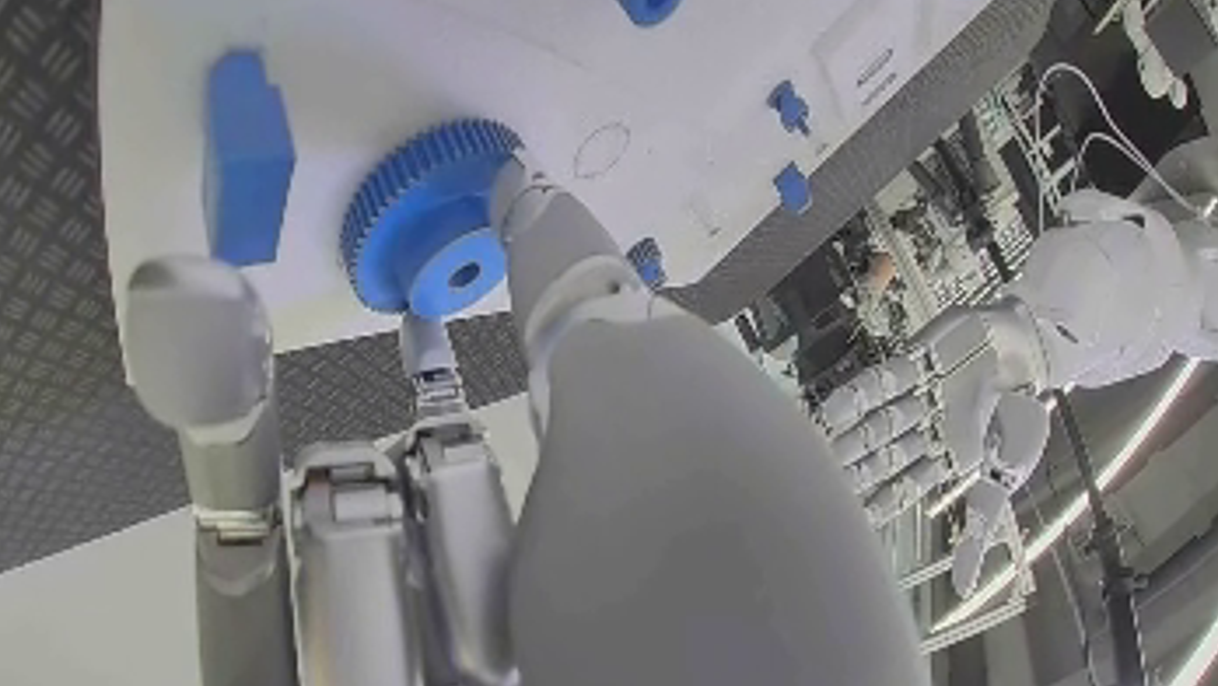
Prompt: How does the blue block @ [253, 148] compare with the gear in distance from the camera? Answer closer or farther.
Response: closer

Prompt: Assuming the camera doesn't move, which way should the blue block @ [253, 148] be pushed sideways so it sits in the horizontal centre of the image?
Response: right

